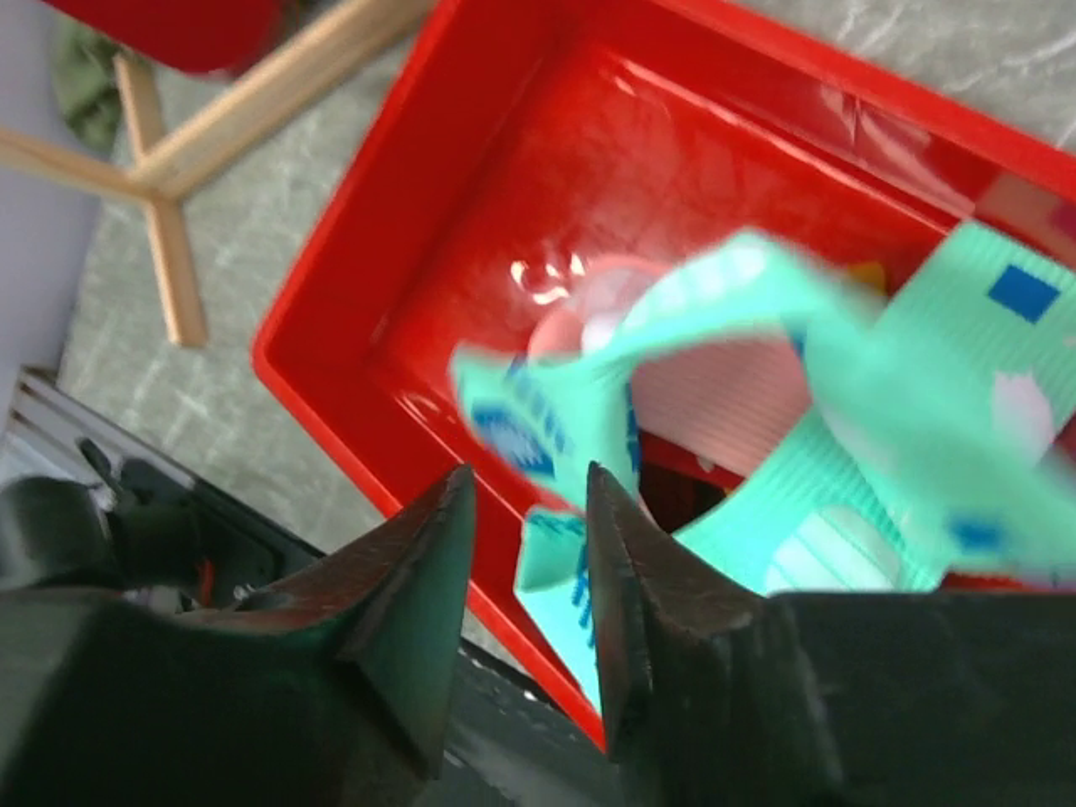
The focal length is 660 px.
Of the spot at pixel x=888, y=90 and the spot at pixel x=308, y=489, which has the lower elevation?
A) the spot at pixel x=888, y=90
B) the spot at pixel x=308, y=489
B

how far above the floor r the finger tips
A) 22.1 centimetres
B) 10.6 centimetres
A

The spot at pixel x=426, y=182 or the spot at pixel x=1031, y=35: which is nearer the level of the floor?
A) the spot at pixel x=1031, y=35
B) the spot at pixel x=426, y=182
A

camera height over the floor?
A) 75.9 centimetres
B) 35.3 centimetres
B

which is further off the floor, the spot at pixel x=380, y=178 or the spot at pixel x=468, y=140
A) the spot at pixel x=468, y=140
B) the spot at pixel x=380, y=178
B

